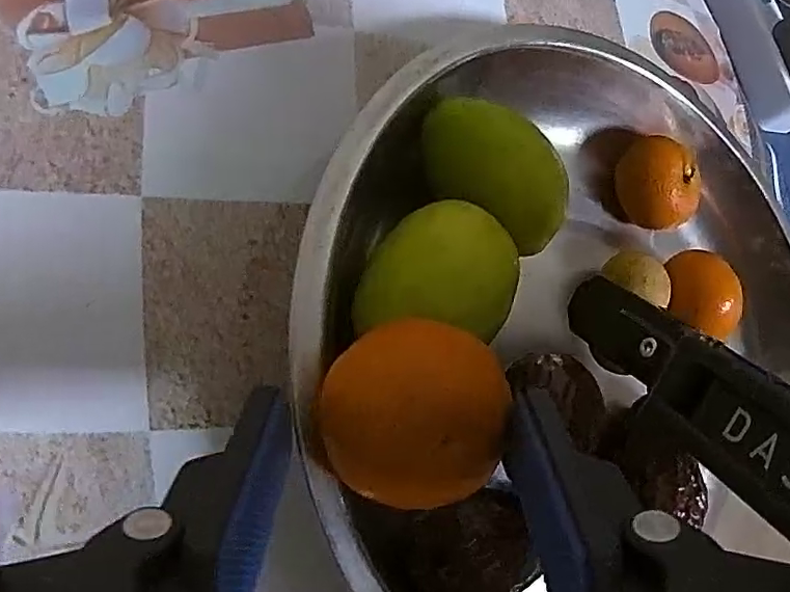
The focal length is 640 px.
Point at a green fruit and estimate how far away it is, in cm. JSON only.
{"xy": [489, 158], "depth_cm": 17.7}
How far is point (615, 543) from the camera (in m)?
0.071
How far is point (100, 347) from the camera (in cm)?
14.6
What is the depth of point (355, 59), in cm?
20.5
